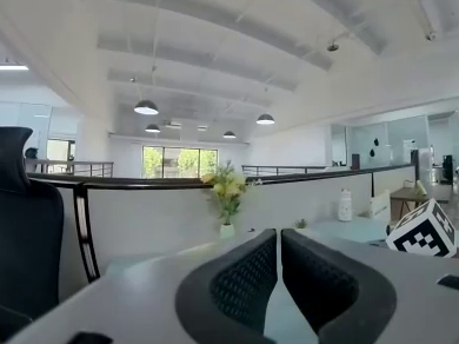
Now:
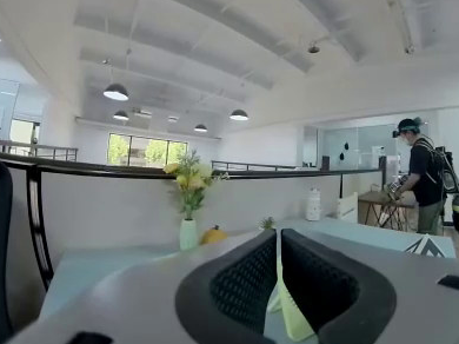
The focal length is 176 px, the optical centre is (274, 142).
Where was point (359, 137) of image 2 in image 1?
[388, 131]
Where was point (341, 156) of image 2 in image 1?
[372, 152]
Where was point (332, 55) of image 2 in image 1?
[352, 51]
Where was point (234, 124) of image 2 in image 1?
[261, 128]
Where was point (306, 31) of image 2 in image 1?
[323, 29]
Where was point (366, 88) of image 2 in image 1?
[391, 81]
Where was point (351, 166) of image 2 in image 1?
[382, 163]
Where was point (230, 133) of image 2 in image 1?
[258, 138]
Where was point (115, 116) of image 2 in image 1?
[147, 129]
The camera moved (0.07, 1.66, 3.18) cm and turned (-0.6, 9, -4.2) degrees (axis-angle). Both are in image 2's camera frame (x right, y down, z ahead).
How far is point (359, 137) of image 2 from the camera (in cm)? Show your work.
Same point in image 1: (388, 131)
Lens distortion: too large to triangulate
Depth by eye ≈ 509.6 cm
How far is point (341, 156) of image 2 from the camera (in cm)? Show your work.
Same point in image 1: (372, 152)
Lens distortion: too large to triangulate
Depth by eye ≈ 527.8 cm
